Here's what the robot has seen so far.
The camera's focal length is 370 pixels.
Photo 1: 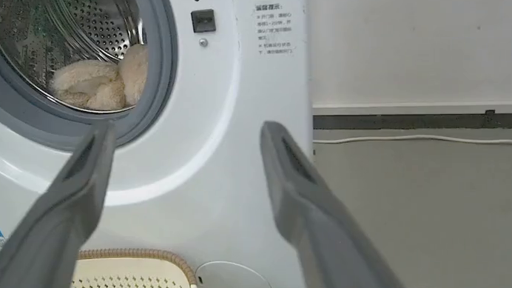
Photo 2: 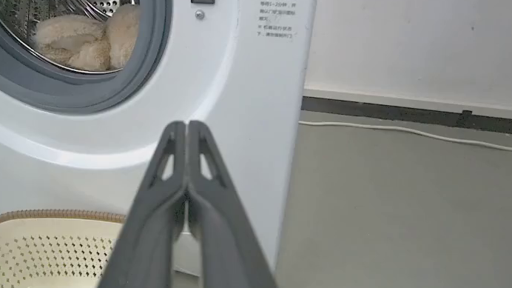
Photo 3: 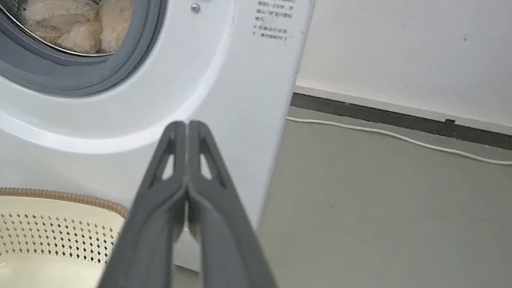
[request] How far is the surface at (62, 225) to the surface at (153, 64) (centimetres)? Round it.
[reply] ~34 cm.
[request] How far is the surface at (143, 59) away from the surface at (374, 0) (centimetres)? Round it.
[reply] ~68 cm.
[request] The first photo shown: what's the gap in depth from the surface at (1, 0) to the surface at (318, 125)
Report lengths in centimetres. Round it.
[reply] ~59 cm.
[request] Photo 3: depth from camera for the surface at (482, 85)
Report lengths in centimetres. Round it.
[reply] ~97 cm.
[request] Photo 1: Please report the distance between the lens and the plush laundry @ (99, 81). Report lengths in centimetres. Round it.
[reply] ~56 cm.
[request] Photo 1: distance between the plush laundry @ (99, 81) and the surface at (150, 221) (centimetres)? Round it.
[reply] ~24 cm.
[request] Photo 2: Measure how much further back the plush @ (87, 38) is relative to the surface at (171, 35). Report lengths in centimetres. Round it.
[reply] ~15 cm.
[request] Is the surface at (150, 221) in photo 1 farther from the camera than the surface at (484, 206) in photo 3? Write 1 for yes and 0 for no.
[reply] 0
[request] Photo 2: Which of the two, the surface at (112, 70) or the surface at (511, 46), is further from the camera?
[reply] The surface at (511, 46).
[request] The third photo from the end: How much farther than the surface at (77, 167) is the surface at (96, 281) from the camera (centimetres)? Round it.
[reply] ~47 cm.
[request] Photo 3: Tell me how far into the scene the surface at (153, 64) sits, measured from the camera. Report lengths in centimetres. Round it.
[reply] ~40 cm.
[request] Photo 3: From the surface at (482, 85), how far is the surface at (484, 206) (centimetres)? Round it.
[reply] ~29 cm.
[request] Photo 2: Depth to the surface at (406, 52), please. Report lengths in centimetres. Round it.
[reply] ~97 cm.
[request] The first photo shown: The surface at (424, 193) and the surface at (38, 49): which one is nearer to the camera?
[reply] The surface at (38, 49).
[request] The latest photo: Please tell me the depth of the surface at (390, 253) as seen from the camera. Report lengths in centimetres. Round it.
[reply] ~75 cm.
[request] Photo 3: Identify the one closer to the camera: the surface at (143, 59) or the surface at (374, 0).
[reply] The surface at (143, 59).
